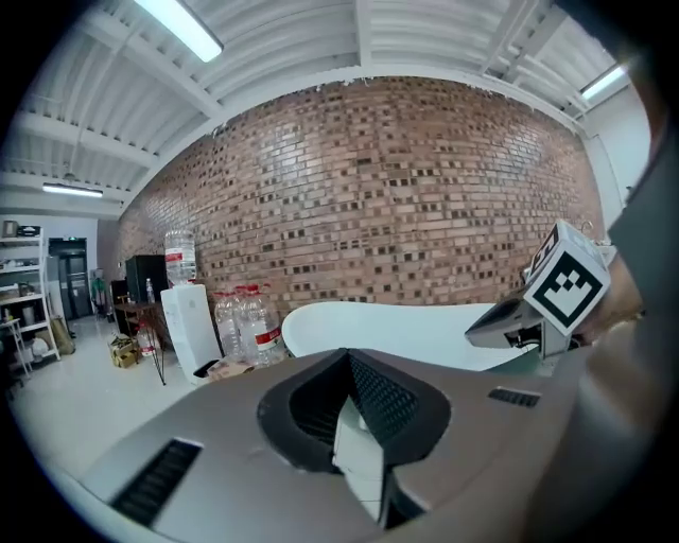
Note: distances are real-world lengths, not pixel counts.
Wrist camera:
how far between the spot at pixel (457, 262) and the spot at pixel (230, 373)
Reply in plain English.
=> ~161.1cm
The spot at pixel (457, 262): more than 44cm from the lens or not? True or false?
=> True.
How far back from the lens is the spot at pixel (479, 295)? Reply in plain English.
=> The spot at pixel (479, 295) sits about 92.9cm away.
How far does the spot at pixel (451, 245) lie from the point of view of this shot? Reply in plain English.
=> 93.6cm from the camera.
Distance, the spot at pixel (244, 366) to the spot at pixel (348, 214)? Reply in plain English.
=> Around 120.5cm, point to point.
